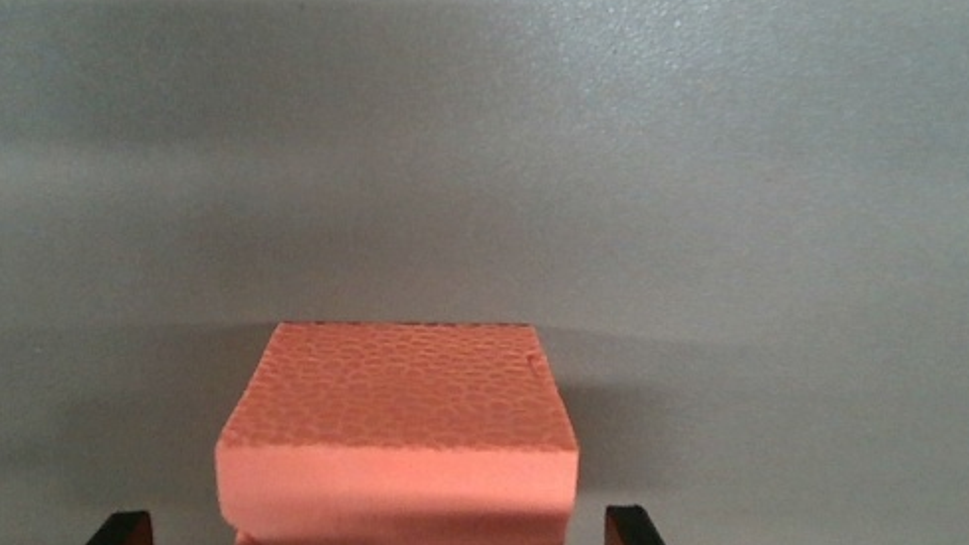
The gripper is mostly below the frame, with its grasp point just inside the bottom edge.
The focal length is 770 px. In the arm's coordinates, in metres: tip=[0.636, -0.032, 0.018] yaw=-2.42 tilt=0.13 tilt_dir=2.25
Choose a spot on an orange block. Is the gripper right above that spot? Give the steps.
Orange block: pixel (399, 456)
Spot straight below the gripper: (382, 530)
Gap right in the picture ~ 0.005 m
Gap up in the picture ~ 0.036 m
Picture right, in the arm's axes = (cos(yaw), sin(yaw)) = (cos(-2.42), sin(-2.42)) = (-0.751, -0.661)
Picture up, in the arm's axes = (-sin(yaw), cos(yaw)) = (0.661, -0.751)
Move = gap right * picture right + gap up * picture up = 0.005 * (-0.751, -0.661) + 0.036 * (0.661, -0.751) = (0.020, -0.030) m
Goal = tip + move = (0.636, -0.032) + (0.020, -0.030) = (0.656, -0.062) m
Distance to move = sqrt(0.020**2 + (-0.030)**2) = 0.036 m
Lined up (within 0.02 m)? 0.036 >= 0.02, so no
